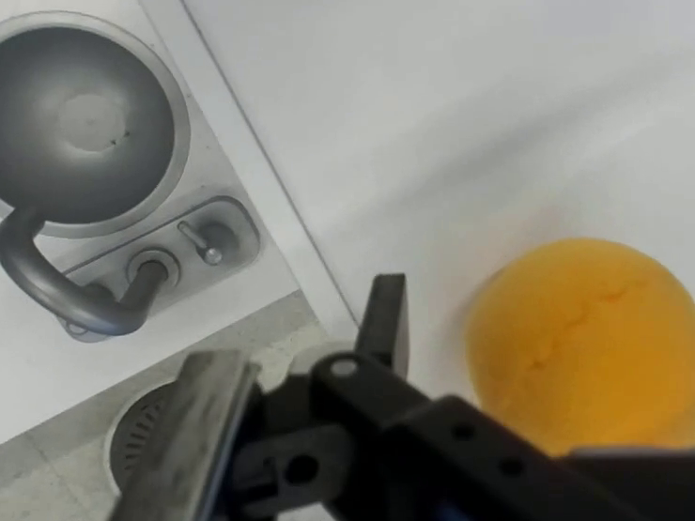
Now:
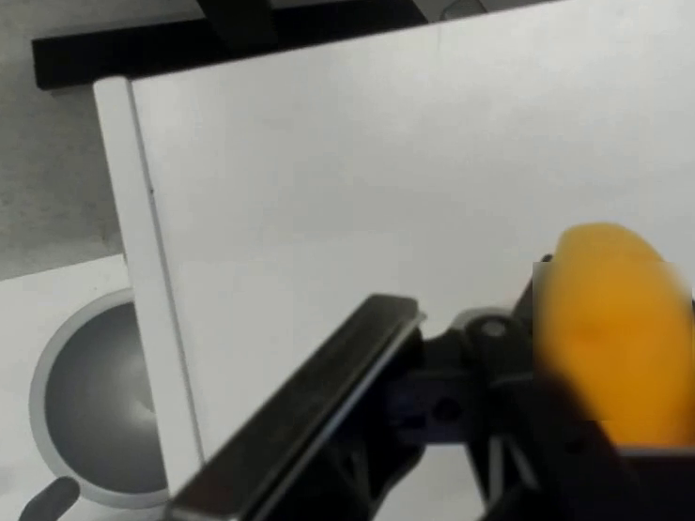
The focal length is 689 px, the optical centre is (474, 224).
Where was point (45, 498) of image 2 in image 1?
[11, 223]
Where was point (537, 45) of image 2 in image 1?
out of view
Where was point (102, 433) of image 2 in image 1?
[41, 175]
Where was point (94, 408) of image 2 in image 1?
[22, 153]
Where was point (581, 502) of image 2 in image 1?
on the gripper
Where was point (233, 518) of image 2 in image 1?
on the gripper
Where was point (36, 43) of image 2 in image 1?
out of view
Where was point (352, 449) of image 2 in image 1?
on the gripper
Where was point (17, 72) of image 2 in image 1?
out of view
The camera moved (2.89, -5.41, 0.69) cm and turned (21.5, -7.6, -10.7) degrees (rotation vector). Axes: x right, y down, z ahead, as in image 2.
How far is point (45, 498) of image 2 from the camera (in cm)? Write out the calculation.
In image 1: (11, 223)
Lens distortion: small
Without the rotation = (11, 223) rotated by (-21.5, 7.6, 10.7) degrees = (100, 404)
Shift in y = 404 - 498 = -94 px
Pixels from centre = 404 - 224 = 180 px
Depth = (focal length · move down - pixels from centre · move ahead) / shift = (689 · (-5.41) - 180 · 0.69) / (-94) = (-3727.49 - 124.2) / (-94) = -3851.69 / (-94) = 41.0 cm
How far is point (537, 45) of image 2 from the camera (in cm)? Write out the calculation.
In image 1: out of view, so can't triangulate
Depth by eye ≈ 21.3 cm
